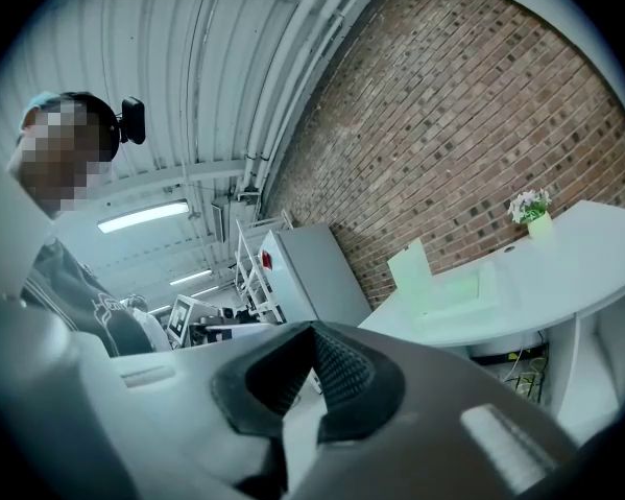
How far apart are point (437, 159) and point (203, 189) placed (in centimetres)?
264.9

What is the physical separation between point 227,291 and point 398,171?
4.296 m

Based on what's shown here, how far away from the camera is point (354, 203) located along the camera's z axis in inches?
46.28

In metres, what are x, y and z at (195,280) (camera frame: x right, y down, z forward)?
(-3.053, 0.820, 3.547)

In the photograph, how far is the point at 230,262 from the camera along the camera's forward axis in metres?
3.888

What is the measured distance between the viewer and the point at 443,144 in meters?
0.585

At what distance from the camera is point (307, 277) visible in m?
1.084

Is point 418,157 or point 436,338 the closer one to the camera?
point 436,338

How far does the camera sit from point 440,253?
2.572ft

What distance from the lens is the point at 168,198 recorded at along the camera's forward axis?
1.680 m

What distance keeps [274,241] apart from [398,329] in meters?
0.881

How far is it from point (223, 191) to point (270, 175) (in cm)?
81.9

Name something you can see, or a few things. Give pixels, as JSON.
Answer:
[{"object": "flat folder", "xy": [459, 289]}]

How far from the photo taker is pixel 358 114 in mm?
875

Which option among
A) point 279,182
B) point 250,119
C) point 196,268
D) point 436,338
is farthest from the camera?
point 196,268

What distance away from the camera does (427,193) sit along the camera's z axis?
753mm

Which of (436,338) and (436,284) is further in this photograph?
(436,284)

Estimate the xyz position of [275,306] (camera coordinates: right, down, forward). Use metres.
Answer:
(-0.339, 0.529, 1.416)
